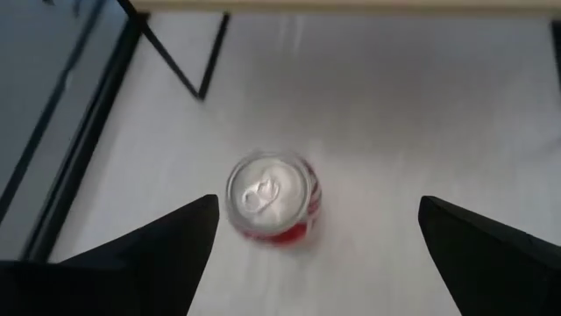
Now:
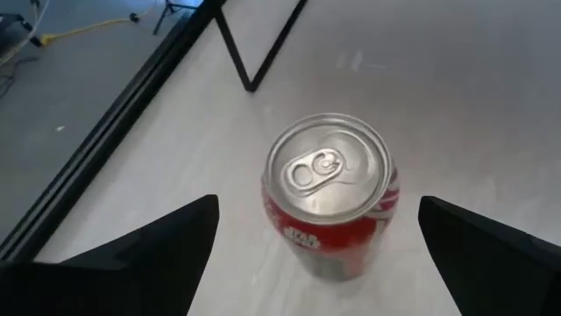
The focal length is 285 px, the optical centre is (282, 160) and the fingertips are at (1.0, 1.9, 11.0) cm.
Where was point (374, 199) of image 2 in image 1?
[303, 209]
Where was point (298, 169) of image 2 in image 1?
[249, 197]
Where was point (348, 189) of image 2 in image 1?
[285, 205]
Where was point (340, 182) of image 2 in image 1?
[278, 202]
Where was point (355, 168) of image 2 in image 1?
[287, 191]
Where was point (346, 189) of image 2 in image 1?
[283, 205]
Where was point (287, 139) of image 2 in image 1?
[238, 170]
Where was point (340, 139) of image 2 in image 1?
[274, 170]
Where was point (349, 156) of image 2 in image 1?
[281, 183]
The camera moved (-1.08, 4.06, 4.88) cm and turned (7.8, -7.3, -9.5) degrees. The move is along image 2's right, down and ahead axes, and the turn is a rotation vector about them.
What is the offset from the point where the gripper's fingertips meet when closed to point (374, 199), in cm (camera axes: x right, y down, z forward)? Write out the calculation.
Match in image 1: (303, 209)
Lens distortion: small
Without the rotation = (303, 209) rotated by (-7.8, 7.3, 9.5) degrees = (329, 257)
Shift in y = 257 − 199 = 58 px
Pixels from centre = 257 − 160 = 97 px
Depth = (focal length × move down − pixels from centre × move ahead) / shift = (285 × 4.06 − 97 × 4.88) / 58 = (1157.1 − 473.36) / 58 = 683.74 / 58 = 11.8 cm
Right of the camera = (x − centre x) × depth / focal length = (374 − 282) × 11.8 / 285 = 3.8 cm
Down from the camera = (y − centre y) × depth / focal length = (199 − 160) × 11.8 / 285 = 1.6 cm
Offset = (right, down, depth) − fingertips = (3.8, 1.6, 11.8) − (1.0, 1.9, 11.0) = (2.8, -0.3, 0.8) cm
If I closed now, would that point be between the fingertips? maybe
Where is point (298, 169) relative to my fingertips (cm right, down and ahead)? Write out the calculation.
Match in image 1: (249, 197)
Lens distortion: small
Without the rotation = (249, 197) rotated by (-7.8, 7.3, 9.5) degrees = (276, 234)
Shift in y = 234 − 169 = 65 px
Pixels from centre = 234 − 160 = 74 px
Depth = (focal length × move down − pixels from centre × move ahead) / shift = (285 × 4.06 − 74 × 4.88) / 65 = (1157.1 − 361.12) / 65 = 795.98 / 65 = 12.2 cm
Right of the camera = (x − centre x) × depth / focal length = (298 − 282) × 12.2 / 285 = 0.7 cm
Down from the camera = (y − centre y) × depth / focal length = (169 − 160) × 12.2 / 285 = 0.4 cm
Offset = (right, down, depth) − fingertips = (0.7, 0.4, 12.2) − (1.0, 1.9, 11.0) = (-0.3, -1.5, 1.2) cm
If I closed now, would that point be between the fingertips? no
